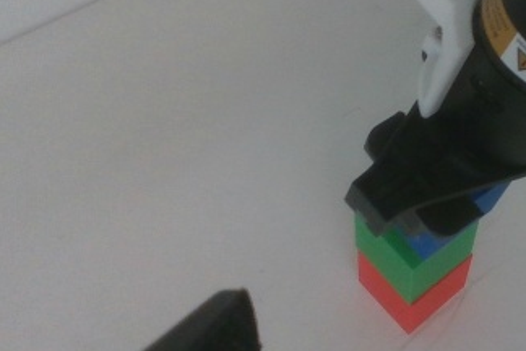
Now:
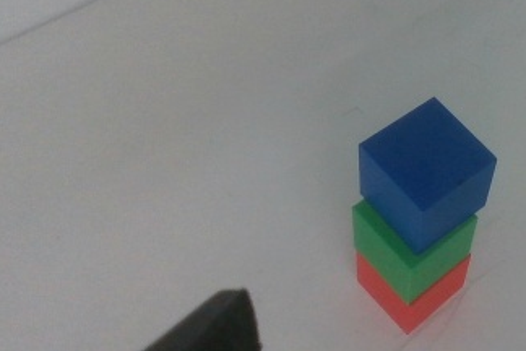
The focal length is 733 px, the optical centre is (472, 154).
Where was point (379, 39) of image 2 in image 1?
[380, 39]
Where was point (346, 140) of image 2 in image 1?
[348, 140]
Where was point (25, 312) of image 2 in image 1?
[27, 312]
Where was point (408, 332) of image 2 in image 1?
[409, 331]
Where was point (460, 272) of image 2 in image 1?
[461, 272]
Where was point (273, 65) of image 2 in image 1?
[275, 65]
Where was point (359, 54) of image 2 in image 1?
[361, 54]
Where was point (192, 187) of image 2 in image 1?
[194, 187]
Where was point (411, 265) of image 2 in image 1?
[413, 265]
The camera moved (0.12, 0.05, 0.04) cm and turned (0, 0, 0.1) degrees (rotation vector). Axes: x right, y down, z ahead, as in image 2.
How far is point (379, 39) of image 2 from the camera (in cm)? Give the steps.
Match in image 1: (380, 39)
Lens distortion: small
Corrected for the turn = (380, 39) rotated by (0, 0, -0.1) degrees = (380, 39)
Parallax in x = 380 − 379 = 1 px, too small to triangulate
Depth ≈ 62.2 cm
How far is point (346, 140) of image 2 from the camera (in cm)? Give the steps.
Match in image 1: (348, 140)
Lens distortion: small
Corrected for the turn = (348, 140) rotated by (0, 0, -0.1) degrees = (348, 140)
Parallax in x = 348 − 346 = 2 px, too small to triangulate
Depth ≈ 56.0 cm
